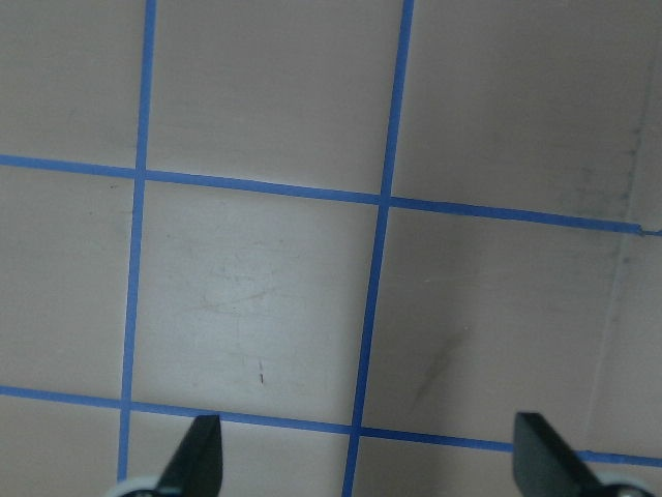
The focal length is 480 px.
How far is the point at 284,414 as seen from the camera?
1.641ft

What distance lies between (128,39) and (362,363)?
1.286ft

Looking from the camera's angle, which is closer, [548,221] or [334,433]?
[548,221]

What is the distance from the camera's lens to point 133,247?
1.581ft

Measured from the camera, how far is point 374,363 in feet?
1.613

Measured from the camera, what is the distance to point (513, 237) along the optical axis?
0.473 meters

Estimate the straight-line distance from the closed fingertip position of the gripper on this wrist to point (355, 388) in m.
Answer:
0.346

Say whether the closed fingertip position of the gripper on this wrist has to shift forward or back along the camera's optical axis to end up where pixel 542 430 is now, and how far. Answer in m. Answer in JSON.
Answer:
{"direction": "back", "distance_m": 0.029}

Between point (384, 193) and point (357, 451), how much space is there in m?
0.272

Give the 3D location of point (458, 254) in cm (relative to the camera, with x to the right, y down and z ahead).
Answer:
(12.3, 0.6, 47.6)

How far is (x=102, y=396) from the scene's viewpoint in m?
0.501

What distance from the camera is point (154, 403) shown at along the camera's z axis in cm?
50.1

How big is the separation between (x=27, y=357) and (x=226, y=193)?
27.3 cm

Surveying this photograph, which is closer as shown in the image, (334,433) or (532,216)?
(532,216)

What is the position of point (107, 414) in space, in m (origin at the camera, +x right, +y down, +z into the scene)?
(-0.241, 0.176, 0.504)

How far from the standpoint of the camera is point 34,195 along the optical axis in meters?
0.477

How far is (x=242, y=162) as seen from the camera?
18.48 inches

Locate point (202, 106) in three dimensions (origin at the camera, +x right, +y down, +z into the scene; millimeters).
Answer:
(-129, -137, 464)

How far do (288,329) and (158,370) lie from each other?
0.466 ft

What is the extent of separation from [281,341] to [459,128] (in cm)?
27.5

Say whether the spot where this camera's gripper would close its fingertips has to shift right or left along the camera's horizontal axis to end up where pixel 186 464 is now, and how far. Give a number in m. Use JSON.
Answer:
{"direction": "left", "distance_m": 0.048}

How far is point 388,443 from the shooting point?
1.647 ft

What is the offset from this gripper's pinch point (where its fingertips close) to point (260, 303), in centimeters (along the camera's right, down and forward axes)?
(-8.8, -0.2, 32.6)

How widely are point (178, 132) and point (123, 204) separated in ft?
0.299

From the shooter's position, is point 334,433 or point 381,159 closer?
point 381,159
